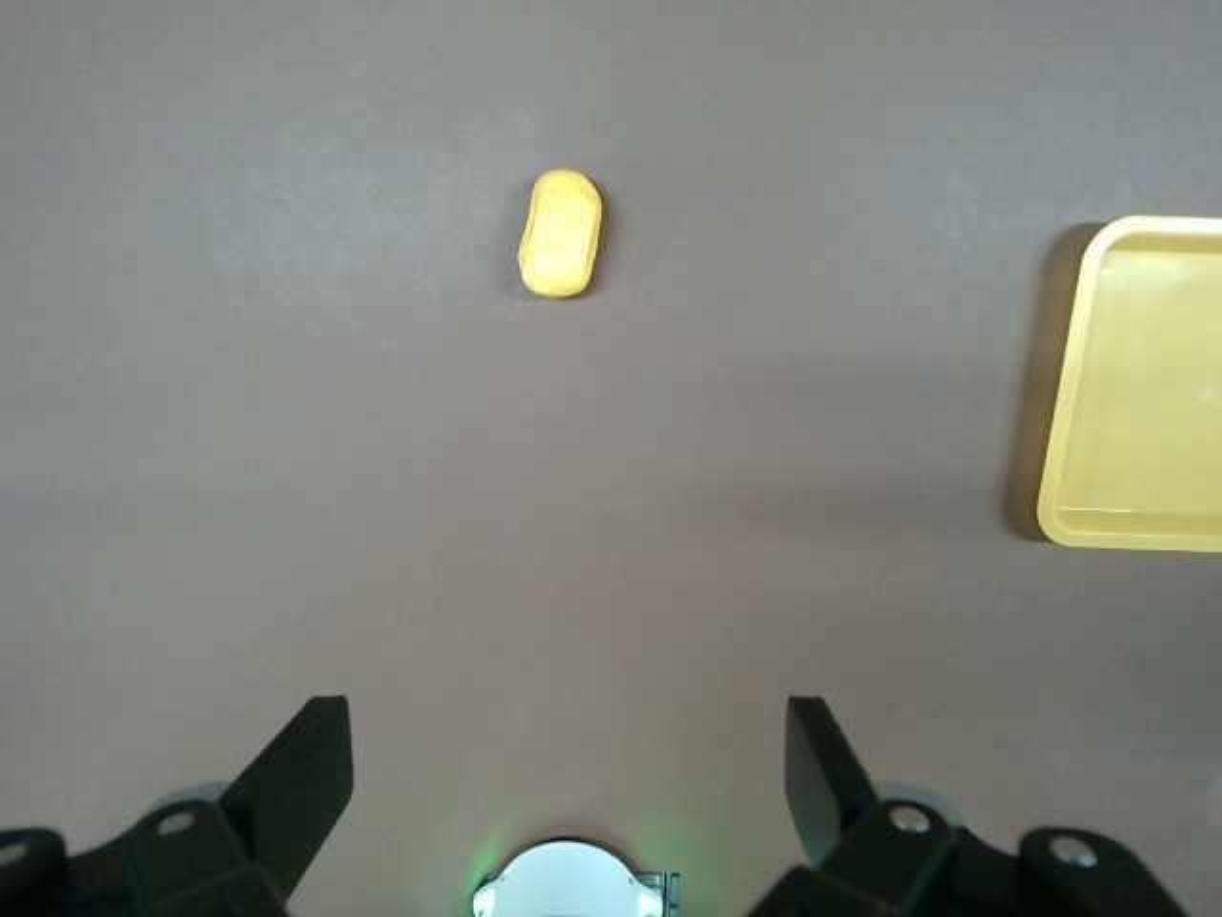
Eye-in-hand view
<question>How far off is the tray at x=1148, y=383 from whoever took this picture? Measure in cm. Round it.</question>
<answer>about 60 centimetres</answer>
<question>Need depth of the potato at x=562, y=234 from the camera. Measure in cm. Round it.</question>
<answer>about 54 centimetres</answer>
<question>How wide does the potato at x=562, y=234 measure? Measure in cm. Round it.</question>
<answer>about 6 centimetres</answer>
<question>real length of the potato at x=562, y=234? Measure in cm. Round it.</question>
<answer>about 9 centimetres</answer>
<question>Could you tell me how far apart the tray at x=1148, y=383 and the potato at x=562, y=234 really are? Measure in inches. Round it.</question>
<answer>about 19 inches</answer>
